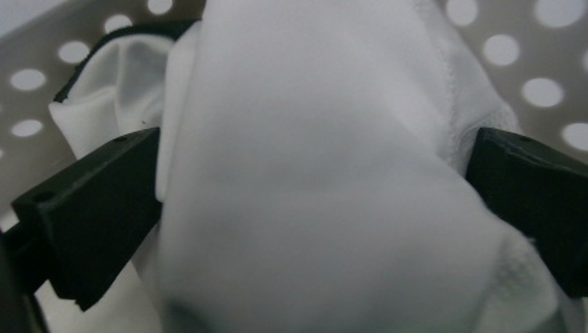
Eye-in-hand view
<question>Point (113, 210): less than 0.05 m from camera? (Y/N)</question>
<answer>N</answer>
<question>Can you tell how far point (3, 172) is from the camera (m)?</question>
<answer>0.106 m</answer>
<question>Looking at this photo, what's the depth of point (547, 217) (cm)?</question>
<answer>6.8 cm</answer>
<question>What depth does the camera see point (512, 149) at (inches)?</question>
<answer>3.0 in</answer>
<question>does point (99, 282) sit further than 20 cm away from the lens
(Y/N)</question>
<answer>N</answer>
